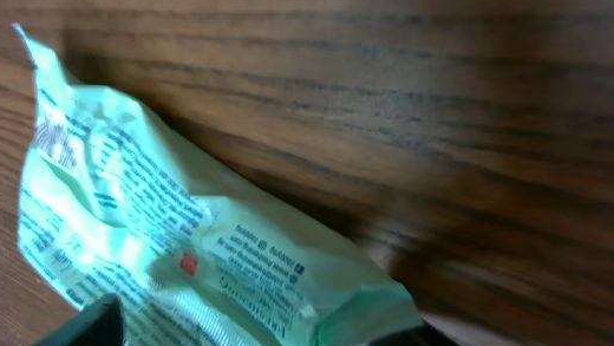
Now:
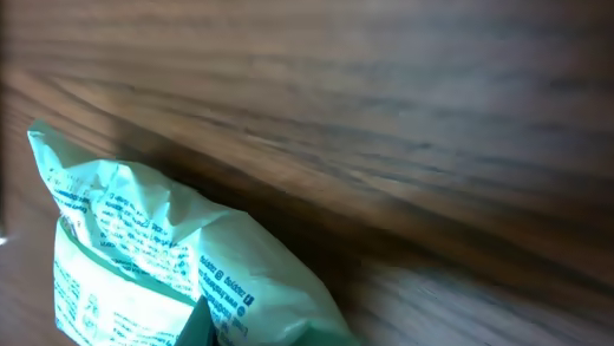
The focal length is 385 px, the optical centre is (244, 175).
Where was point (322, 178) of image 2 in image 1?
[396, 155]
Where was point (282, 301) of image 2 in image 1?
moved
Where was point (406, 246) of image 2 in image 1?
[499, 225]
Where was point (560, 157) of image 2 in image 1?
out of view
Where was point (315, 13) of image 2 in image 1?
out of view
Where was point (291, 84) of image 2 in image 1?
[360, 46]
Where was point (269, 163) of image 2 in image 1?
[326, 142]
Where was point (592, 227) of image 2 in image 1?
out of view
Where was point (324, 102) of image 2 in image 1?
[403, 64]
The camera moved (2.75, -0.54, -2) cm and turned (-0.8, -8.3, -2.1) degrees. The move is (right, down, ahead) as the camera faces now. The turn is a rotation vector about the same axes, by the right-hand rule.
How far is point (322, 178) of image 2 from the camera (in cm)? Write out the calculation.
In image 1: (396, 155)
Lens distortion: small
Without the rotation = (396, 155) rotated by (0.8, 8.3, 2.1) degrees = (466, 155)
Disparity in x = 466 - 322 = 144 px
Pixels from centre = 466 - 244 = 222 px
Depth = (focal length * move right - pixels from centre * move ahead) / disparity = (385 * 2.75 - 222 * (-2)) / 144 = (1058.75 - (-444)) / 144 = 1502.75 / 144 = 10.4 cm
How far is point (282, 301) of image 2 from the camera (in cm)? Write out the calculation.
In image 1: it moved, so can't triangulate
Depth by eye: about 7.7 cm
